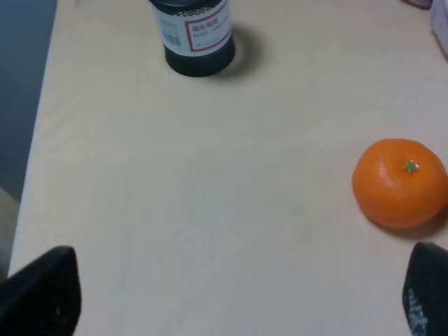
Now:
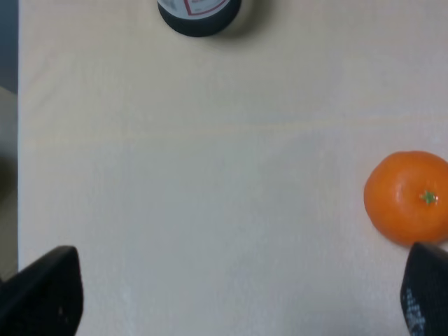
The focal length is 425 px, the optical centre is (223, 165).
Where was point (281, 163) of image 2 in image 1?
[274, 167]
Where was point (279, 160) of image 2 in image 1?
[272, 165]
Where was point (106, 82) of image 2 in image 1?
[117, 111]
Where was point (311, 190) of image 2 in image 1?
[303, 188]
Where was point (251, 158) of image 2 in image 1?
[246, 164]
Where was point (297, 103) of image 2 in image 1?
[286, 122]
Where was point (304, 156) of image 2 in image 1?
[295, 161]
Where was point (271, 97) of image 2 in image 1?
[263, 118]
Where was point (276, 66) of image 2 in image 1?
[266, 96]
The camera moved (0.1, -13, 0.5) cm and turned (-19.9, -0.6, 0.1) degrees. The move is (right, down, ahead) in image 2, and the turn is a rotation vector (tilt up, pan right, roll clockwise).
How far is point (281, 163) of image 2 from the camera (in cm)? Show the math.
Same point in image 1: (274, 167)
Lens distortion: small
Without the rotation = (274, 167) rotated by (19.9, 0.6, -0.1) degrees = (282, 13)
Parallax in y = 13 - 163 = -150 px
Pixels from centre = 13 - 165 = -152 px
Depth = (focal length × move down - pixels from centre × move ahead) / parallax = (425 × (-13) - (-152) × 0.5) / (-150) = (-5525 - (-76)) / (-150) = -5449 / (-150) = 36.3 cm
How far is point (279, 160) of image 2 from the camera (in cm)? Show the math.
Same point in image 1: (272, 165)
Lens distortion: small
Without the rotation = (272, 165) rotated by (19.9, 0.6, -0.1) degrees = (280, 11)
Parallax in y = 11 - 160 = -149 px
Pixels from centre = 11 - 165 = -154 px
Depth = (focal length × move down - pixels from centre × move ahead) / parallax = (425 × (-13) - (-154) × 0.5) / (-149) = (-5525 - (-77)) / (-149) = -5448 / (-149) = 36.6 cm
